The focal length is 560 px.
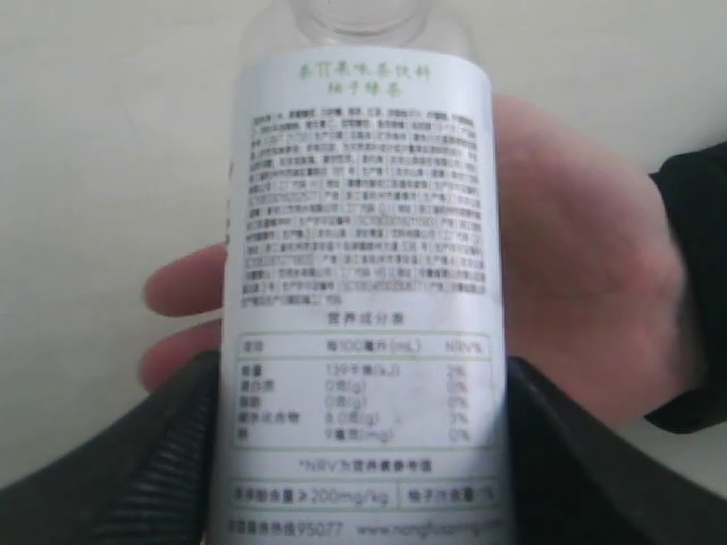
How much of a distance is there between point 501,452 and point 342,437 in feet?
0.093

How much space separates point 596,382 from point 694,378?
0.030m

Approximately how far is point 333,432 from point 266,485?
0.046ft

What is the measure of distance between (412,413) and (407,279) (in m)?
0.024

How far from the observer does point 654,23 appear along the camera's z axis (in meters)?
0.288

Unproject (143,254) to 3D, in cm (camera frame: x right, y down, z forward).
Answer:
(-8.9, 0.3, 22.9)

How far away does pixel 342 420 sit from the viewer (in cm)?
9.7

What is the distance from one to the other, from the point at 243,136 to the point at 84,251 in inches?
5.67

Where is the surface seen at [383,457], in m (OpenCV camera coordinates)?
(0.004, 0.036, 0.095)

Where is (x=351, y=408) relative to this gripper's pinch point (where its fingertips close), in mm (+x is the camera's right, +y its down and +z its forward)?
(-3, -4, -22)

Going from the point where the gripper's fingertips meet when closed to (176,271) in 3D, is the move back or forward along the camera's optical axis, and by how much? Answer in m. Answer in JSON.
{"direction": "forward", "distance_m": 0.050}

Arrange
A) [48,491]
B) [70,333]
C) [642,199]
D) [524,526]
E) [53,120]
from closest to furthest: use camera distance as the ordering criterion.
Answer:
[48,491]
[524,526]
[642,199]
[70,333]
[53,120]

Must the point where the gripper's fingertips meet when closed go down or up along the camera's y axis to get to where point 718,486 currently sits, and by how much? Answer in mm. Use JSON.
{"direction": "down", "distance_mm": 60}

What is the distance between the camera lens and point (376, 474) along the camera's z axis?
95 mm

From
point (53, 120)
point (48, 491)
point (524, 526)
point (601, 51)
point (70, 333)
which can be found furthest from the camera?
point (601, 51)

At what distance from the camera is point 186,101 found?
0.833ft

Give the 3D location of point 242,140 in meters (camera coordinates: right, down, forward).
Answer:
(-0.025, -0.022, 0.116)

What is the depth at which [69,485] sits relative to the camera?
69mm

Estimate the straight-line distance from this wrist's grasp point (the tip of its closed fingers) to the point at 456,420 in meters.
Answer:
0.026

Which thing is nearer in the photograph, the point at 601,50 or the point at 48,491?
the point at 48,491

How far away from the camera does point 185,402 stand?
9.2 centimetres

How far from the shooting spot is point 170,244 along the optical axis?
0.231 metres

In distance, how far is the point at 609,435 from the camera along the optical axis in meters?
0.086

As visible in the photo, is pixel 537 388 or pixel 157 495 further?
pixel 537 388

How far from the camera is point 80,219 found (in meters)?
0.232

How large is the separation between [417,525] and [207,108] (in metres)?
0.209

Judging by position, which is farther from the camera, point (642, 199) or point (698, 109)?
point (698, 109)
